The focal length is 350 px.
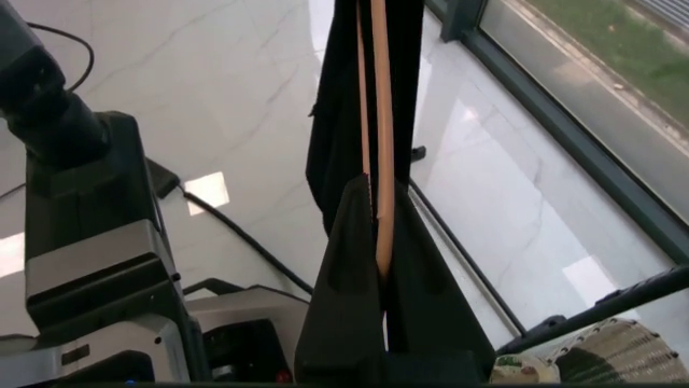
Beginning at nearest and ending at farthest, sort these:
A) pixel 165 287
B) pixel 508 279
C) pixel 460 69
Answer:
pixel 165 287 < pixel 508 279 < pixel 460 69

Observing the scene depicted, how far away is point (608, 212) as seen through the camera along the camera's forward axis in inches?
44.29

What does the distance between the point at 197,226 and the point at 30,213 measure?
0.732m

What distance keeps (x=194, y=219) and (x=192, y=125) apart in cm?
43.7

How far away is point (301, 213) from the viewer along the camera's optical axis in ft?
3.913

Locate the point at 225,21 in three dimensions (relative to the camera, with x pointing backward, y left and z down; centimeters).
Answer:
(-174.1, 59.9, -88.7)

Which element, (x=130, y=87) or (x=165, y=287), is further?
(x=130, y=87)

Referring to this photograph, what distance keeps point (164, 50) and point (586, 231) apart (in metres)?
1.926

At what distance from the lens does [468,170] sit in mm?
1231

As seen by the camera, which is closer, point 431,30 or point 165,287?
point 165,287

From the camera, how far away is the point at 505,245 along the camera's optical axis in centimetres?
109.9

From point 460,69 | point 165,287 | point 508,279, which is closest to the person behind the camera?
point 165,287

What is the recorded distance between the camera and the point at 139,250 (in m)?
0.434

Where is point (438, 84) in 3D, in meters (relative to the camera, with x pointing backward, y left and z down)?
(-1.426, -0.392, -0.459)

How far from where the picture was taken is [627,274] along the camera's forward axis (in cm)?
103.5

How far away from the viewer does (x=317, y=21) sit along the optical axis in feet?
5.510

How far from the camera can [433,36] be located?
61.69 inches

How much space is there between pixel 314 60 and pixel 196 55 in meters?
0.578

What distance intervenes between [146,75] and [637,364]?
1.929 m

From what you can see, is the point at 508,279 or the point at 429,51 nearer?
the point at 508,279

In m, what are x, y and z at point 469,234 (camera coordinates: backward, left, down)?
(-1.124, -0.409, 0.124)

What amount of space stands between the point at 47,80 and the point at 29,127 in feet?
0.228

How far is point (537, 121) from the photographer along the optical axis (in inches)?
51.62
